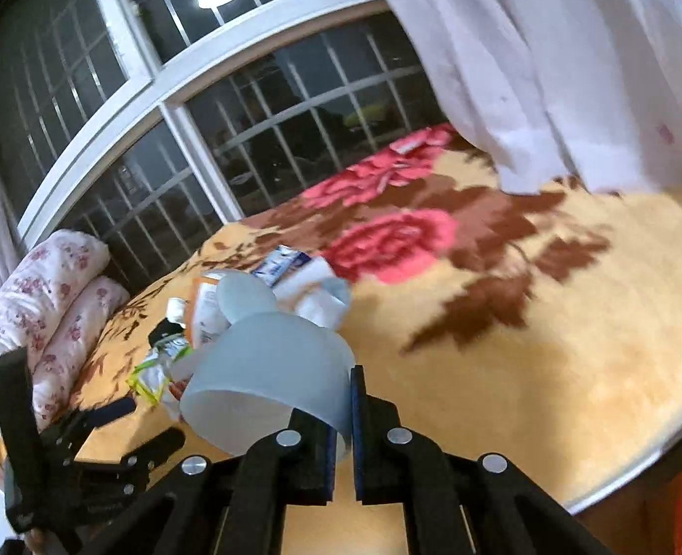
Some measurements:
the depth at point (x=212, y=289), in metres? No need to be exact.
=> about 0.28 metres
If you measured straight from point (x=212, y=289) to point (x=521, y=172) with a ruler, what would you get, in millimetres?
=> about 423 millimetres
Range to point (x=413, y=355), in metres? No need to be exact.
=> about 0.21 metres
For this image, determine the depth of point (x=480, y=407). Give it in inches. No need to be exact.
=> about 6 inches
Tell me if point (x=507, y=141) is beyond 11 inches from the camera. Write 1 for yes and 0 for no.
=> 1
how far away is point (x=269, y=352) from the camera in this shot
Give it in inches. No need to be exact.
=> about 4 inches
